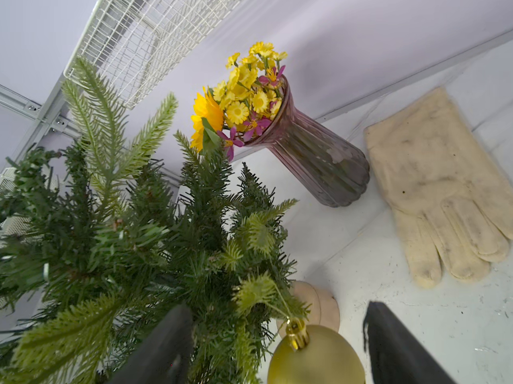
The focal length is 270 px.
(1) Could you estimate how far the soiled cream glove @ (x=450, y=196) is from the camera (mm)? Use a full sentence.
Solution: The distance between the lens and the soiled cream glove @ (x=450, y=196) is 336mm.
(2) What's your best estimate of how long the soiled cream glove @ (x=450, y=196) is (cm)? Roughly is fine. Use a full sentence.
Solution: At full length, the soiled cream glove @ (x=450, y=196) measures close to 24cm.
